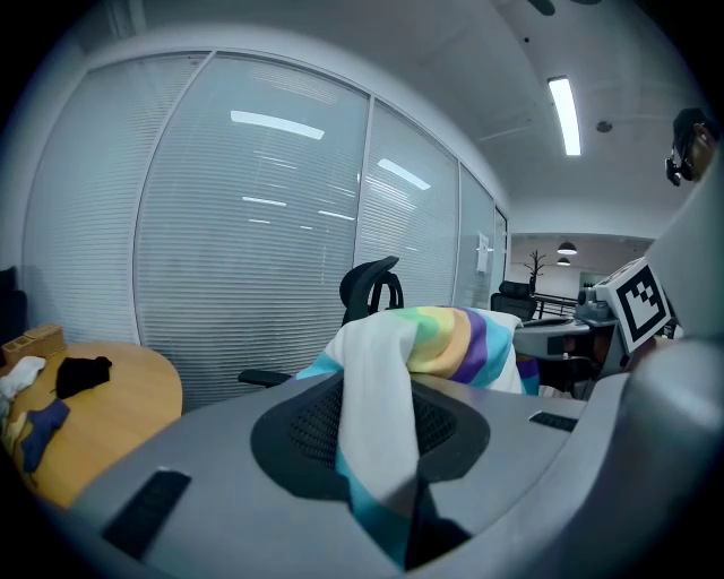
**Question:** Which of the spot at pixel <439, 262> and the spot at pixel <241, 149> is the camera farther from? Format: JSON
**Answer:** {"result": "spot at pixel <439, 262>"}

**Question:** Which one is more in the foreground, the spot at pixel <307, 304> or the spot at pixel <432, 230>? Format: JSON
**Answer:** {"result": "spot at pixel <307, 304>"}

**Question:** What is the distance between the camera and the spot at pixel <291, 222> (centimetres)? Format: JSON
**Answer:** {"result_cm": 69.9}

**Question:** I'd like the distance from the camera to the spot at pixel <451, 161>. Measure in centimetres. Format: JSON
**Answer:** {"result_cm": 127.6}

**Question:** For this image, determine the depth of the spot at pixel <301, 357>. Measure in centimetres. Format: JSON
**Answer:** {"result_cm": 80.2}

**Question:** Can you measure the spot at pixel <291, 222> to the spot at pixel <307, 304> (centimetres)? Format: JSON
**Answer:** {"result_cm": 38.8}

